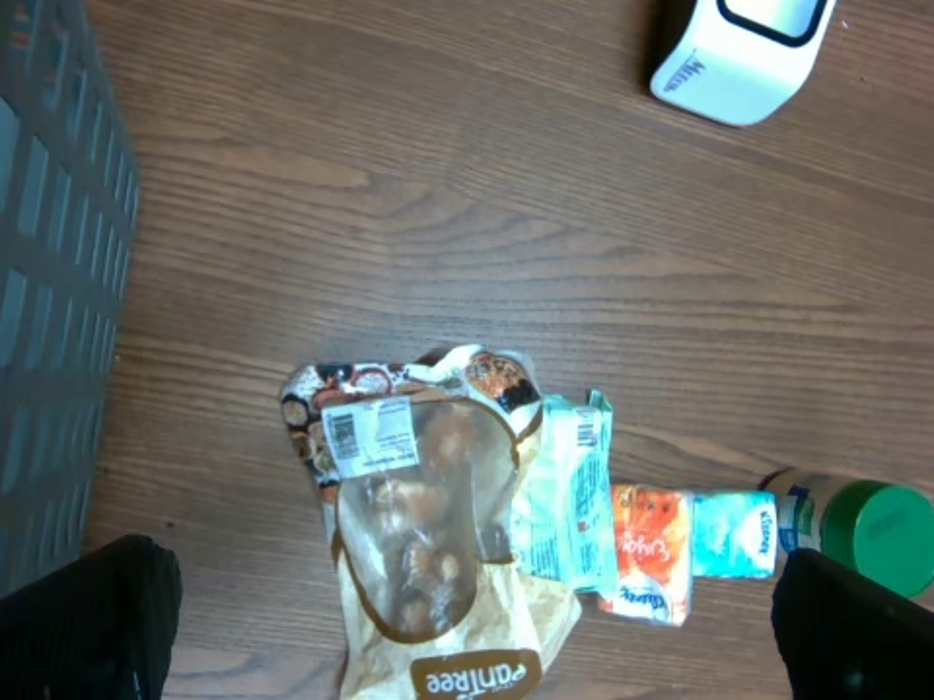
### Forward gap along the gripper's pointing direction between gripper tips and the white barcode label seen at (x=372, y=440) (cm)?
21 cm

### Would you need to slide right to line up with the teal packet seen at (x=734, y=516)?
yes

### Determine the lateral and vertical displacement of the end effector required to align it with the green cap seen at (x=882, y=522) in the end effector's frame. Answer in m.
right: 0.24 m, down: 0.17 m

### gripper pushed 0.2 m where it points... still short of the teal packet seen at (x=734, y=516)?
yes

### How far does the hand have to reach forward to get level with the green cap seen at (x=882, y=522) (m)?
0.21 m

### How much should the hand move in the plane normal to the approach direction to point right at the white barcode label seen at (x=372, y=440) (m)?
left: 0.05 m, down: 0.12 m

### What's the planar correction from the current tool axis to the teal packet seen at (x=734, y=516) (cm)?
right: 17 cm, down: 20 cm

